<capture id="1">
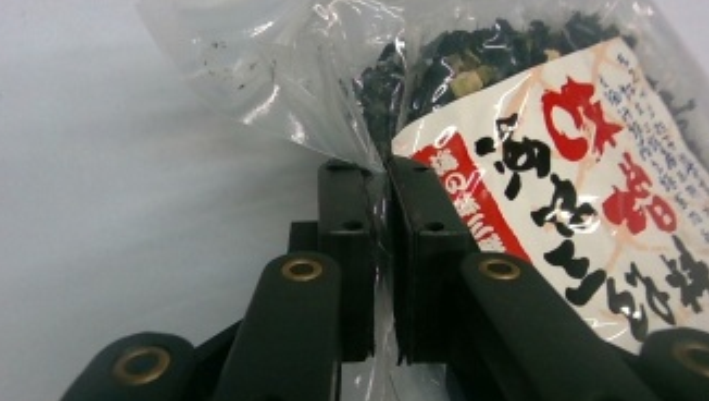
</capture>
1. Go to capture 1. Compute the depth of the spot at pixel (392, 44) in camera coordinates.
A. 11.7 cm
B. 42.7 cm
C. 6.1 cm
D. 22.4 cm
A
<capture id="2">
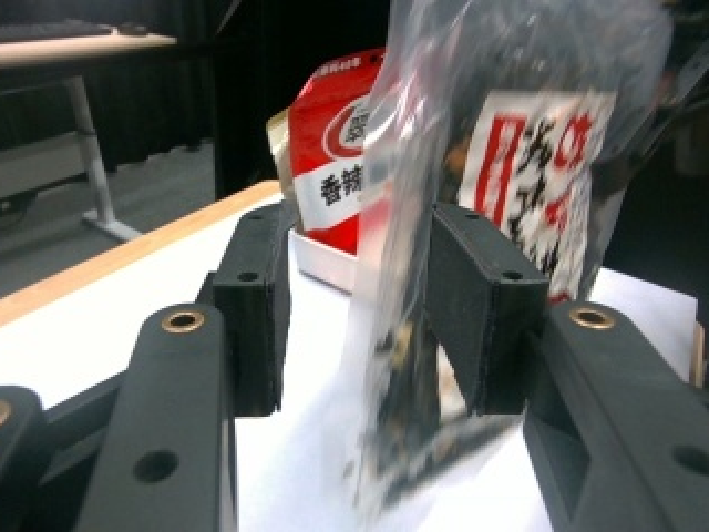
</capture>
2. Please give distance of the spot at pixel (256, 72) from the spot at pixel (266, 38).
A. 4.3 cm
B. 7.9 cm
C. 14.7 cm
C
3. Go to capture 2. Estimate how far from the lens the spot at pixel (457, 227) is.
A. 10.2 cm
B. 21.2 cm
A
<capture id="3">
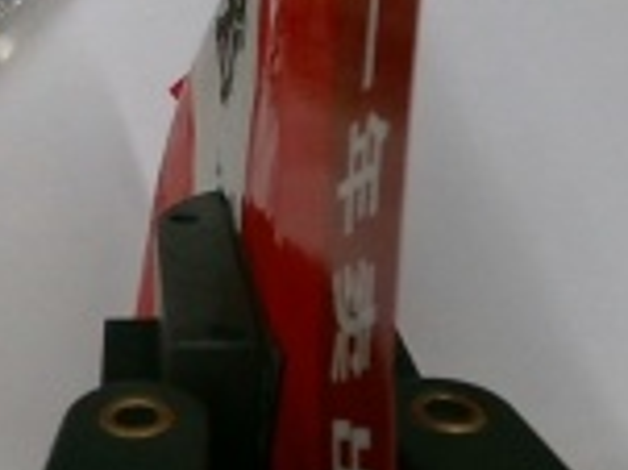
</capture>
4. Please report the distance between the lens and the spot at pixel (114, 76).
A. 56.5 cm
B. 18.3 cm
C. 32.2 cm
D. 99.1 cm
C
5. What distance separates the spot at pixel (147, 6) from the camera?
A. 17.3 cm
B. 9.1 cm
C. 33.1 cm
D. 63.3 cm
C
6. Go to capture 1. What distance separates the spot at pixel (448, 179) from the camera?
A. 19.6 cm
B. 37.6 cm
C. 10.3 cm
C
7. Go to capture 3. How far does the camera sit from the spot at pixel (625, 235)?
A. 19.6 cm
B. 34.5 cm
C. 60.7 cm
B
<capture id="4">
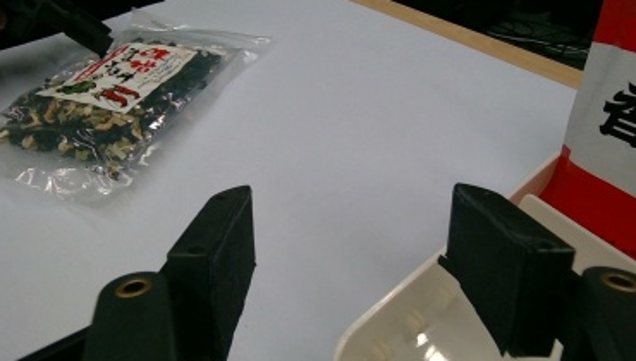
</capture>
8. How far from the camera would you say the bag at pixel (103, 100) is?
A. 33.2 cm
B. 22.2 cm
A
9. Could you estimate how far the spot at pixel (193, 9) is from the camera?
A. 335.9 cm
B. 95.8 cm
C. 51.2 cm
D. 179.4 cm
C
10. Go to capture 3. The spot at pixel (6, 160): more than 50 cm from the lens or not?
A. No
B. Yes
A
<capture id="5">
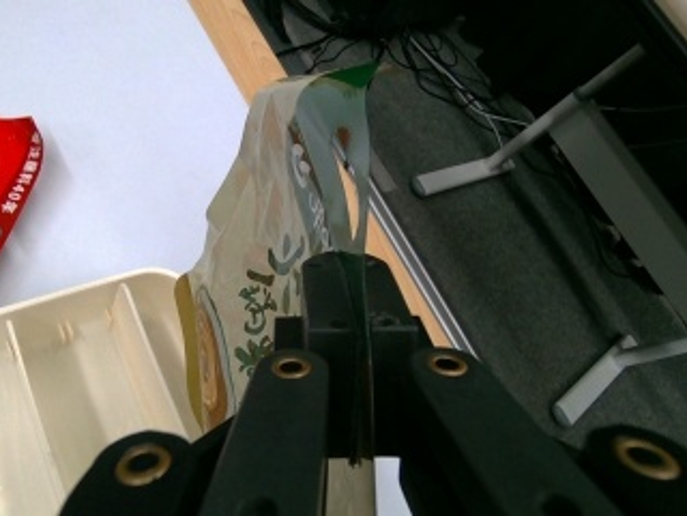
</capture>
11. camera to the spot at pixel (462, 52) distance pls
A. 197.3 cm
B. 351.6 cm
A
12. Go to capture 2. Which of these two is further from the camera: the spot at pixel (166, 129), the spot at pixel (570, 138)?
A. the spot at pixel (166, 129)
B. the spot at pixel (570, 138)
A
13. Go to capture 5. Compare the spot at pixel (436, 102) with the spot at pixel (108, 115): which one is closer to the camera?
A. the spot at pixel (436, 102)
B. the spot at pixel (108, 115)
B
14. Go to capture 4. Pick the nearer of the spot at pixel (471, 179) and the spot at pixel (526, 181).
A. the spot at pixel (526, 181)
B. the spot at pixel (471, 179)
A
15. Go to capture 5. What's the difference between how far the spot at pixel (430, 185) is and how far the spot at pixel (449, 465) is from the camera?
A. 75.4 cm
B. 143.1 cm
B
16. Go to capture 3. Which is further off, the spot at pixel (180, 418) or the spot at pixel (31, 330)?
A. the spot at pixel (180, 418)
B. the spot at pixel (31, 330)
B
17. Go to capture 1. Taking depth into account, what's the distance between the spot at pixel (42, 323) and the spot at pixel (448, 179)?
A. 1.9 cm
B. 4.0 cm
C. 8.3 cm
C
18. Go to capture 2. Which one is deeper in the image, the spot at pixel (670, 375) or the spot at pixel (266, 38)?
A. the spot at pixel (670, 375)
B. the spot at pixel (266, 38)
B
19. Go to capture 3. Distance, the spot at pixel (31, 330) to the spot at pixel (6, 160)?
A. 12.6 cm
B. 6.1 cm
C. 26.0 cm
B
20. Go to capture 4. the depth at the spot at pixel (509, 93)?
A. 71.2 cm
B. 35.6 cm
B
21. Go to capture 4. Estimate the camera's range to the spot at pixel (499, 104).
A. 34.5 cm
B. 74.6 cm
A
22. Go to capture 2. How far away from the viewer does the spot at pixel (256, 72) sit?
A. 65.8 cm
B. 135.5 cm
B
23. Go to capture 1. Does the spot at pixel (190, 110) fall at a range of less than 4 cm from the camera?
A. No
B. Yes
A
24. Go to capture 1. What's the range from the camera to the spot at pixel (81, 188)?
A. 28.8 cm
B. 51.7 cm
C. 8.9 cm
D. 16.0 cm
C
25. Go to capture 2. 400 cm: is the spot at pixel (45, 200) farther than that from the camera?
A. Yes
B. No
B
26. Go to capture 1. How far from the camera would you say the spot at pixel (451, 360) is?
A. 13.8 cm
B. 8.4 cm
B
